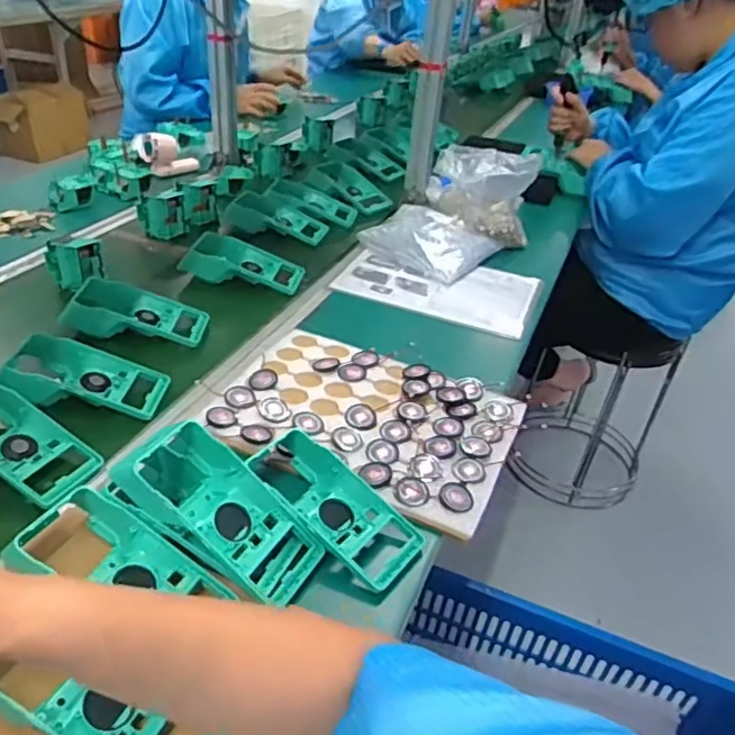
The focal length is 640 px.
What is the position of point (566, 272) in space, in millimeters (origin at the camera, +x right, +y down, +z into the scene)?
(491, -230, 1659)

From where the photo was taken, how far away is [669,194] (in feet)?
4.021

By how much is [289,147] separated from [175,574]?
3.994 feet

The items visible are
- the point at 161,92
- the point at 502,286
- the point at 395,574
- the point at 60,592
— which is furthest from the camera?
the point at 161,92

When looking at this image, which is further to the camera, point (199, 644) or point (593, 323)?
point (593, 323)

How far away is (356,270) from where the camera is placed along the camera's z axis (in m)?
1.125

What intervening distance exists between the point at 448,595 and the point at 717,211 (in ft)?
2.962

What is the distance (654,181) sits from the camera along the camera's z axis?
1.251 meters

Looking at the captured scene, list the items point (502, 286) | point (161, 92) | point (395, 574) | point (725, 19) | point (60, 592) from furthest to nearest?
point (161, 92) > point (725, 19) > point (502, 286) > point (395, 574) > point (60, 592)

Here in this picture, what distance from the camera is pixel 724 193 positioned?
1.287m

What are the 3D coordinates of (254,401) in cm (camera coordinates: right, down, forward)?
(-13.3, 4.1, 74.2)

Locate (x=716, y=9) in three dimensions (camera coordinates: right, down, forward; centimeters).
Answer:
(66.0, -67.6, 134.2)

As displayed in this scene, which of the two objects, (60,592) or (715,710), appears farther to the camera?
(715,710)

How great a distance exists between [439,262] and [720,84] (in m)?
0.640

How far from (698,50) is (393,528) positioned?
131.7 centimetres

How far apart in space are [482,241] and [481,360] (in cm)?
30.8

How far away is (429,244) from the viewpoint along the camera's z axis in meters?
1.149

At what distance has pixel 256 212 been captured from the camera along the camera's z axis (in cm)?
126.0

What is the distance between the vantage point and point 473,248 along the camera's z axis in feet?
3.875

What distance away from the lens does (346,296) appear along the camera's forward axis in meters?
1.036

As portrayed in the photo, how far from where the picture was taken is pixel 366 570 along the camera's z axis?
567 mm

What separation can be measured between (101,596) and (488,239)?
1.036 metres

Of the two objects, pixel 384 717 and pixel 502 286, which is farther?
pixel 502 286
